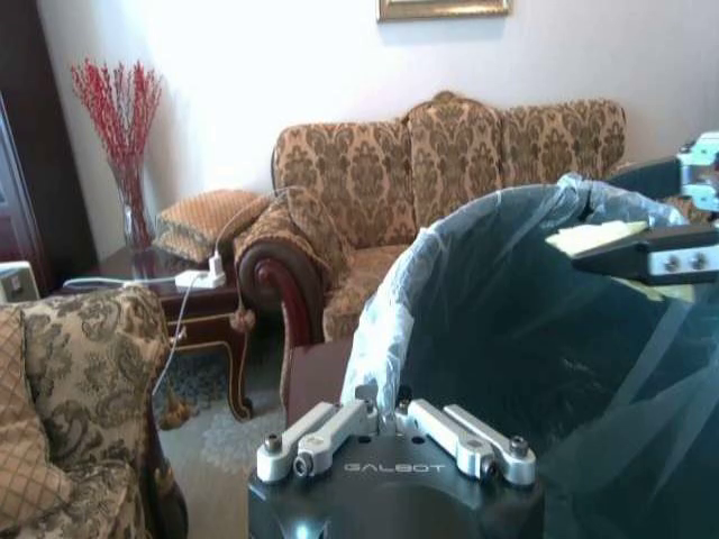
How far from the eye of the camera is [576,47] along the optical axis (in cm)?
240.2

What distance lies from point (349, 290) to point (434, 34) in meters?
1.466

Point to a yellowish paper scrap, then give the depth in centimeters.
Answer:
[590,236], 24.5 centimeters

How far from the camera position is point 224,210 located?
1847 millimetres

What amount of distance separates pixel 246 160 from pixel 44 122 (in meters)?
1.019

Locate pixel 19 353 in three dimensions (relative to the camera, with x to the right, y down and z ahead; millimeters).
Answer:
(-831, 151, 877)

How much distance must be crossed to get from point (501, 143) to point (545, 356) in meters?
2.090

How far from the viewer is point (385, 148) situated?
6.816 ft

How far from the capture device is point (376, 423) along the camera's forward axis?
16.6cm

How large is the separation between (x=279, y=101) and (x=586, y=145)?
1.870 meters

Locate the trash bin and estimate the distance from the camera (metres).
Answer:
[506, 337], 0.281 metres

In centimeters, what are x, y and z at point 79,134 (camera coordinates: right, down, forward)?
(-165.4, -59.5, 210.9)

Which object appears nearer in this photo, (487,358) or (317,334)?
(487,358)

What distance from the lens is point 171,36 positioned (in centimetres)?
207.5

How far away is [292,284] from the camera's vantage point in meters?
1.487

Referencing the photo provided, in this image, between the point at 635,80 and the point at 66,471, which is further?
the point at 635,80

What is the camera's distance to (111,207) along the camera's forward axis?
220.8 cm

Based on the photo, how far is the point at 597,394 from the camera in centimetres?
27.8

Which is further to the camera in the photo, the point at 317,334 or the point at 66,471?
the point at 317,334
